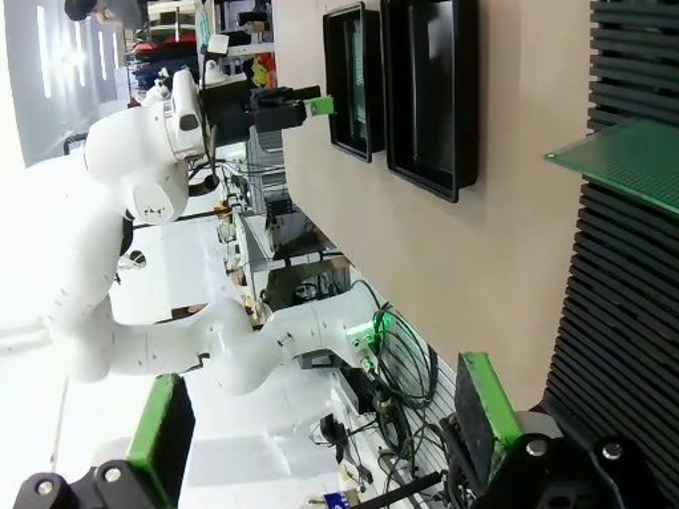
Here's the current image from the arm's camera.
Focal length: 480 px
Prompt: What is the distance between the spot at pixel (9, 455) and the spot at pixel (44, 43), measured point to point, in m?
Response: 3.926 m.

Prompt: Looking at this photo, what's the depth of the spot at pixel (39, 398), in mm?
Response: 3275 mm.

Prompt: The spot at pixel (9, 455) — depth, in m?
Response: 2.754 m.

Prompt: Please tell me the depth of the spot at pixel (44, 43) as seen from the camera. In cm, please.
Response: 399.9 cm.

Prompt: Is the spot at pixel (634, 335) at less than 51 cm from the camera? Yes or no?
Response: Yes.

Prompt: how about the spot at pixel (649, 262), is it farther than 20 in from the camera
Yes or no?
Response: No.

